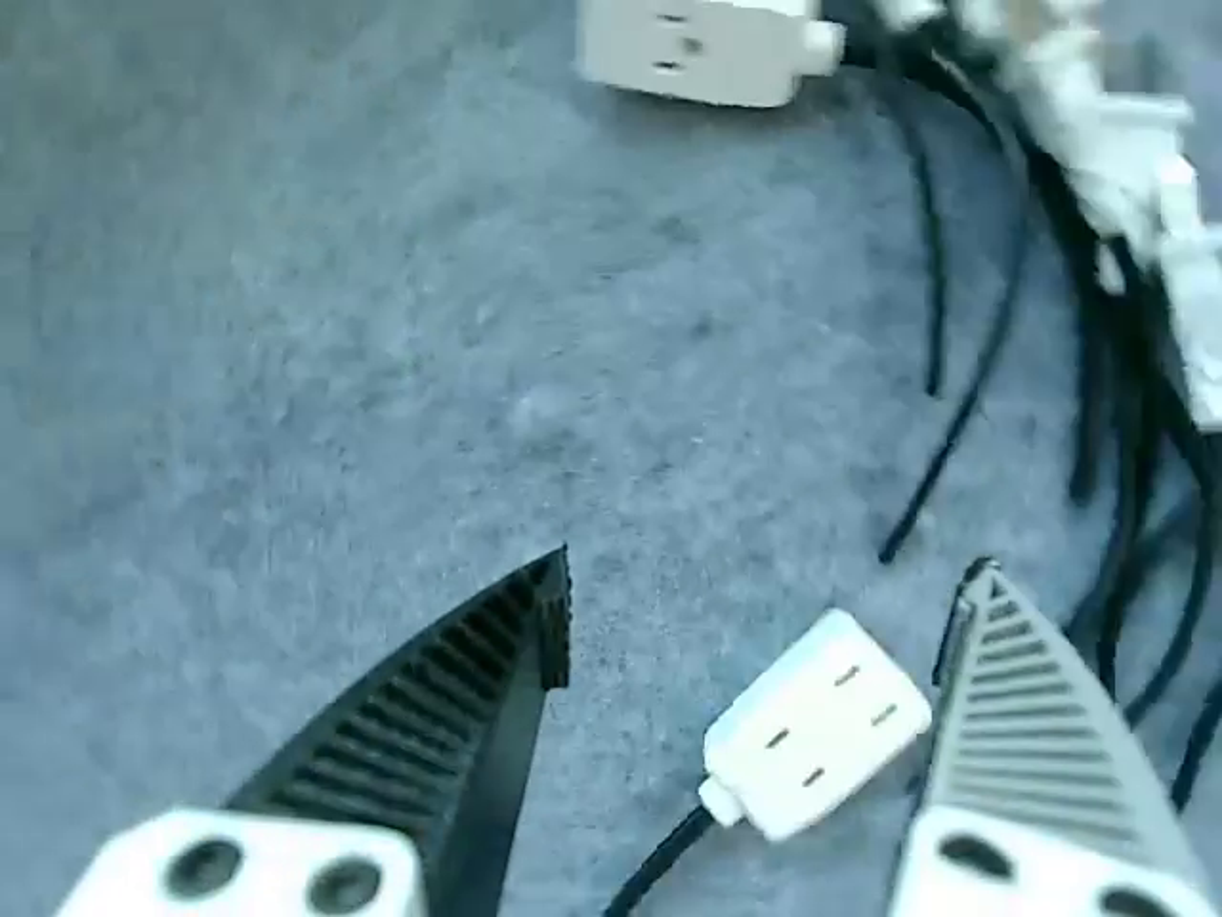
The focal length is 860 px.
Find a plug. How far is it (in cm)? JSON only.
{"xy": [833, 711], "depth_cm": 19.9}
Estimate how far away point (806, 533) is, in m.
0.21
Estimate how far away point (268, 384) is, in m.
0.23
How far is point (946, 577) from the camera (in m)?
0.21
